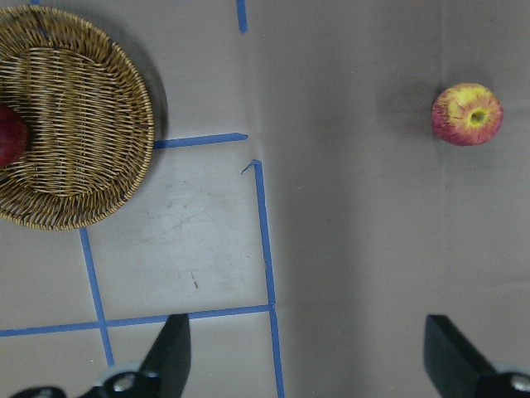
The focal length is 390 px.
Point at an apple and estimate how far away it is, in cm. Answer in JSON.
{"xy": [468, 114], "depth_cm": 42.3}
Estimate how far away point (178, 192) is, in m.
0.495
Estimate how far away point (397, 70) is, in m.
0.467
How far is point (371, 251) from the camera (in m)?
0.523
